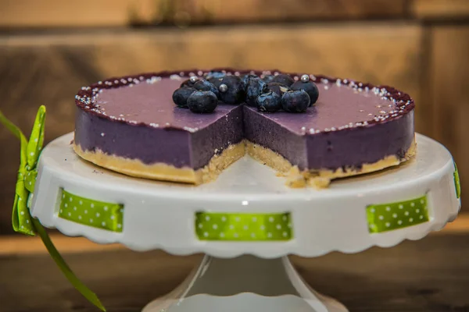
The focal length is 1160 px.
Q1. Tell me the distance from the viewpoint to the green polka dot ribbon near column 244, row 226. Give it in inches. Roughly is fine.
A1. It's about 23 in away.

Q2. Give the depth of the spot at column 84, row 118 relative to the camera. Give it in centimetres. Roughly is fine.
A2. The spot at column 84, row 118 sits about 68 cm away.

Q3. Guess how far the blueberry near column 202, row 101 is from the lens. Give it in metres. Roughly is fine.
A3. Close to 0.67 m.

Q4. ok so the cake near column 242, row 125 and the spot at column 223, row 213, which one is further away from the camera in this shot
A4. The farther one is the cake near column 242, row 125.

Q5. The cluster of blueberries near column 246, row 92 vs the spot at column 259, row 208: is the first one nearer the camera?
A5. no

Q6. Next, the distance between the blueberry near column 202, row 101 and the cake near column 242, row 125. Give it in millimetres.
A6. Close to 47 mm.

